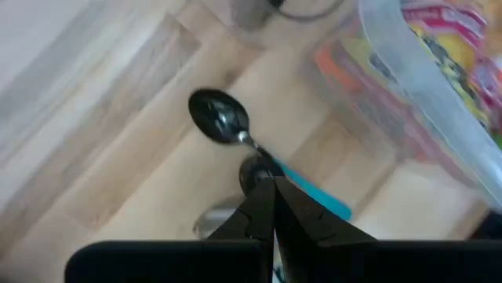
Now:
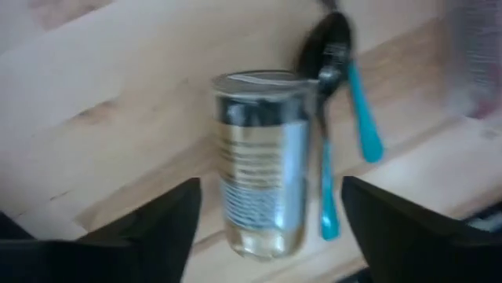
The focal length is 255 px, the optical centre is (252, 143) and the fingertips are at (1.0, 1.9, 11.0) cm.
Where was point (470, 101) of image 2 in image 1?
[392, 147]
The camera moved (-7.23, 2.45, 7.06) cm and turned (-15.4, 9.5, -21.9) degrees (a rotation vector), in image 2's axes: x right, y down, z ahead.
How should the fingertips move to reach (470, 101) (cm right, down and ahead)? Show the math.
Match in image 1: (392, 147)
Lens distortion: small
Without the rotation = (392, 147) rotated by (15.4, -9.5, 21.9) degrees = (344, 123)
Parallax in x = 344 - 470 = -126 px
Pixels from centre = 344 - 252 = 92 px
Depth = (focal length * move right - pixels from centre * move ahead) / parallax = (255 * (-7.23) - 92 * 7.06) / (-126) = (-1843.65 - 649.52) / (-126) = -2493.17 / (-126) = 19.8 cm
Right of the camera ~ 17.2 cm
Down from the camera ~ -3.4 cm
Offset = (right, down, depth) - fingertips = (17.2, -3.4, 19.8) - (1.0, 1.9, 11.0) = (16.2, -5.3, 8.8) cm
Between the fingers? no
